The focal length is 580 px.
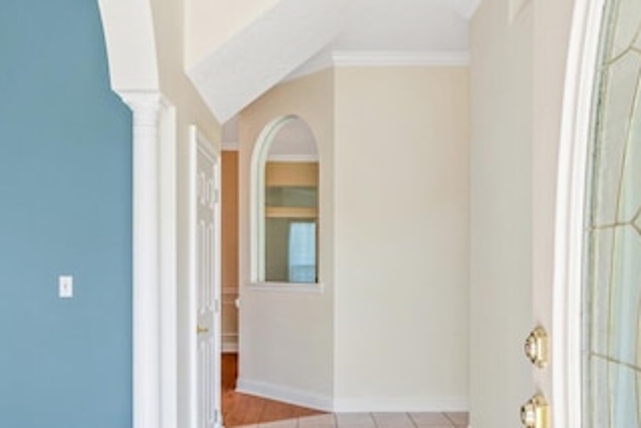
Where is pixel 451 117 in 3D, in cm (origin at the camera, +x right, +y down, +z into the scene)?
(108, -77, 493)

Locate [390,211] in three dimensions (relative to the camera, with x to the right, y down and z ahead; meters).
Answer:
(0.58, 0.00, 4.86)

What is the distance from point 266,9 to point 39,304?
78.3 inches

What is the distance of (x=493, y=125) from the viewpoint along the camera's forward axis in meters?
3.58

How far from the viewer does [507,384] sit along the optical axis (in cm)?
317

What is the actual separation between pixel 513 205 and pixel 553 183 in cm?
226

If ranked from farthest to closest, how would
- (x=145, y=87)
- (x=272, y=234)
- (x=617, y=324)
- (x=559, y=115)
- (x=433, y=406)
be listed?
1. (x=272, y=234)
2. (x=433, y=406)
3. (x=145, y=87)
4. (x=559, y=115)
5. (x=617, y=324)

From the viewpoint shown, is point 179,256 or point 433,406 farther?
point 433,406

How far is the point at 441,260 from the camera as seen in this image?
4.82 meters

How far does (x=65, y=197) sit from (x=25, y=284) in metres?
0.51

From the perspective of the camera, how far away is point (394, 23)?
436 cm

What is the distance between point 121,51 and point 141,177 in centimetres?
55

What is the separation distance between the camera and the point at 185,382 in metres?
3.03

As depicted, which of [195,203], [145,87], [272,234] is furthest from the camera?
[272,234]

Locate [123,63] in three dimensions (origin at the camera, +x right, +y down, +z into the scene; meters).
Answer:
(-0.86, -0.64, 2.64)

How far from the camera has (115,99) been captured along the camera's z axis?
318 centimetres

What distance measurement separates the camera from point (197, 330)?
3316 mm

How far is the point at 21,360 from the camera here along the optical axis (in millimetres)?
3026

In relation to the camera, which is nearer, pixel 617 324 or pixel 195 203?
pixel 617 324

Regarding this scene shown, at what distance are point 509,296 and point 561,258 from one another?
7.86 feet

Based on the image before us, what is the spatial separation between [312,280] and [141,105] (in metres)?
2.85

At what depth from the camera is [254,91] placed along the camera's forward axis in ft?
13.4

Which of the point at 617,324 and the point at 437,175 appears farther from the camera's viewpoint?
the point at 437,175
